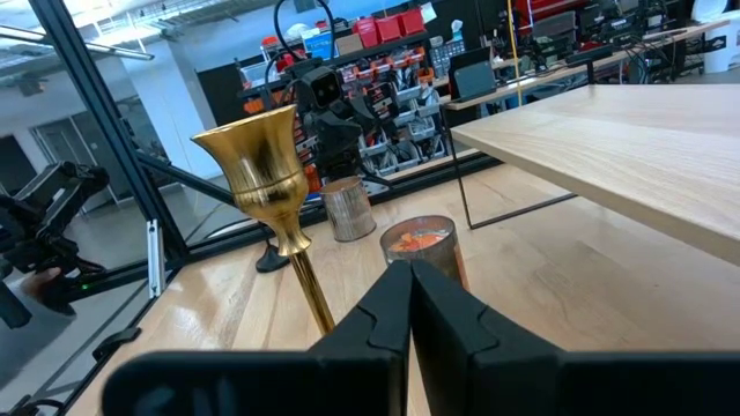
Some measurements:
> What translation of the gripper, in its own frame, lands the fingertips on the gold holder at pixel (250, 145)?
4.5cm left; 3.6cm up; 1.1cm forward
